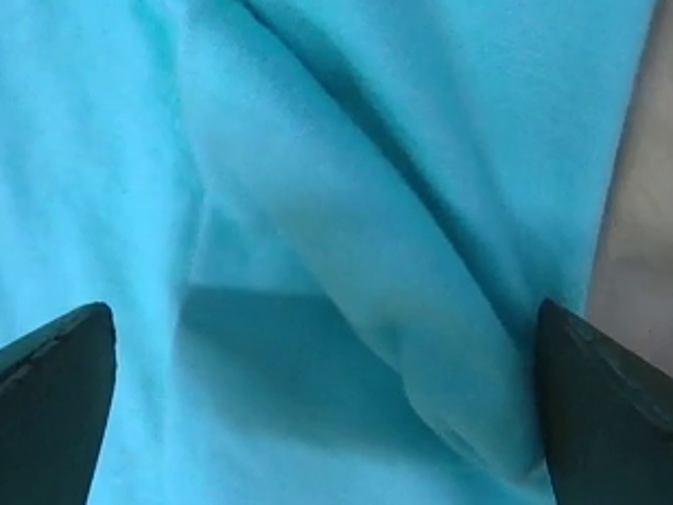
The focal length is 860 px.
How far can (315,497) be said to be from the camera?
0.17 meters

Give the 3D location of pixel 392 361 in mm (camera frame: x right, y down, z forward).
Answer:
(10, 19, 152)

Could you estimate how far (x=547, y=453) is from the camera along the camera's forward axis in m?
0.14

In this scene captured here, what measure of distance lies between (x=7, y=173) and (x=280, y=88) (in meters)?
0.07

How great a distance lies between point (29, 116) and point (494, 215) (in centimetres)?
9.2

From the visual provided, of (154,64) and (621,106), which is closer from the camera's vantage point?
(621,106)

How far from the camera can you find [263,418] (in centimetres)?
16.2

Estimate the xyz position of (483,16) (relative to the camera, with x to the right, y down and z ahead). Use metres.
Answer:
(0.023, -0.038, 0.135)

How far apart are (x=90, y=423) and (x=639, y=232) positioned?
0.10 meters

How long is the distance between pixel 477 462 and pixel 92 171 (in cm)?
9.1

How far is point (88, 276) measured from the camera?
0.17 m

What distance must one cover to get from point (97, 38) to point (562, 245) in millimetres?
92

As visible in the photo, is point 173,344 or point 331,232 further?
point 173,344

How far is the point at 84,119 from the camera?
164 mm

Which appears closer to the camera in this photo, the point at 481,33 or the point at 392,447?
the point at 481,33

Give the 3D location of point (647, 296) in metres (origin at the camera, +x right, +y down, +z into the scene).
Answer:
(0.053, 0.007, 0.145)

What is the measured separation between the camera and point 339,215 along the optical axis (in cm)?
14.3

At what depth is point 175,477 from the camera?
0.17 m

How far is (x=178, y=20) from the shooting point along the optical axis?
0.486 feet

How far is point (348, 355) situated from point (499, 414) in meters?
0.03

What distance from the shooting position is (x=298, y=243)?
0.15 meters
